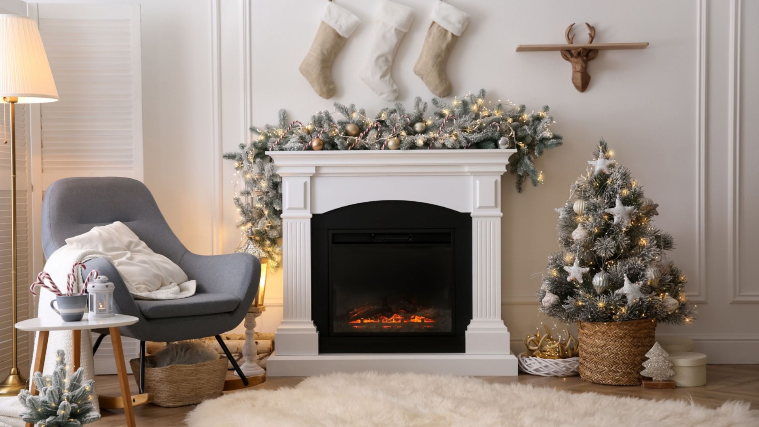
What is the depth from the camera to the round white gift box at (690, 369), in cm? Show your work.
Edges: (668, 357), (707, 357)
Physical size across the view ≈ 18.3 cm
Size in the image = 707 - 668 = 39 px
Focal length ≈ 630 px
Distance = focal length * physical size / size in the image = 630 * 18.3 / 39 = 295.6 cm
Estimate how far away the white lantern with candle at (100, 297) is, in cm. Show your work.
Edges: (100, 275), (101, 317)
Physical size across the view ≈ 14.8 cm
Size in the image = sqrt((101 - 100)^2 + (317 - 275)^2) = 42 px
Distance = focal length * physical size / size in the image = 630 * 14.8 / 42 = 222.0 cm
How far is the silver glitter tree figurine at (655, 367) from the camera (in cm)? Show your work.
Edges: (656, 341), (656, 388)
Physical size across the view ≈ 22.2 cm
Size in the image = 388 - 341 = 47 px
Distance = focal length * physical size / size in the image = 630 * 22.2 / 47 = 297.6 cm
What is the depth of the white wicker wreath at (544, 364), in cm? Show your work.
Edges: (518, 362), (578, 367)
Physical size across the view ≈ 31.3 cm
Size in the image = sqrt((578 - 518)^2 + (367 - 362)^2) = 60 px
Distance = focal length * physical size / size in the image = 630 * 31.3 / 60 = 328.6 cm
